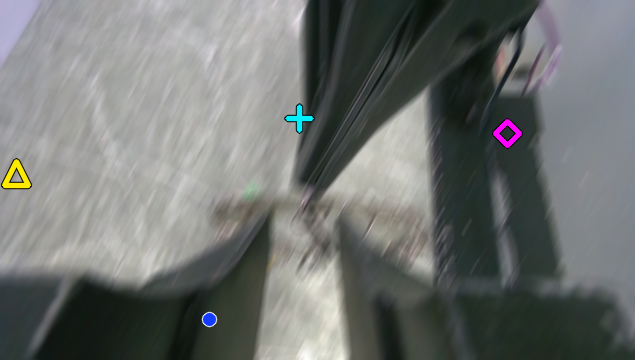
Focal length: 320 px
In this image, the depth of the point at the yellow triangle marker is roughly 45.5 cm.
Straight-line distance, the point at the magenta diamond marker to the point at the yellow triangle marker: 65.8 cm.
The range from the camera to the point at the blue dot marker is 6.4 cm.
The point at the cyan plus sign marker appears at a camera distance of 43.0 cm.
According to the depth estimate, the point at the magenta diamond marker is 38.0 cm from the camera.
